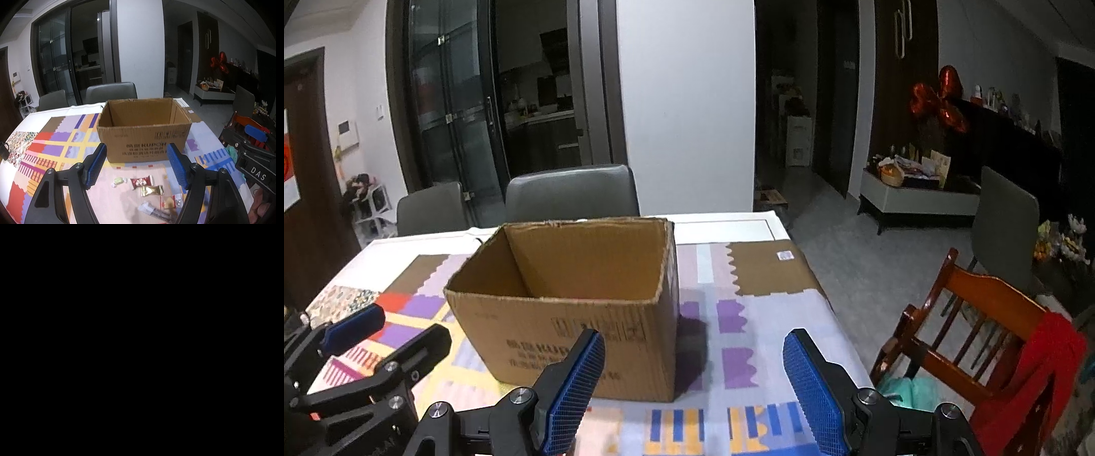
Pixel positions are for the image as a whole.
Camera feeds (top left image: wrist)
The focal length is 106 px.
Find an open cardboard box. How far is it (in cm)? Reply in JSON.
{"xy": [145, 132], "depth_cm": 23.7}
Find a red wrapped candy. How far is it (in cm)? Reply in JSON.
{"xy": [141, 181], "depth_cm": 24.4}
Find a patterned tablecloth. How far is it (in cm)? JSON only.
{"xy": [51, 146], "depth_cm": 35.9}
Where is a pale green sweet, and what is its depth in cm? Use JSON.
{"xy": [119, 180], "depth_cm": 25.5}
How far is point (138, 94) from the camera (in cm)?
148.4
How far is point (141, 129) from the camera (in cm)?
23.2
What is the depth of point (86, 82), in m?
3.087
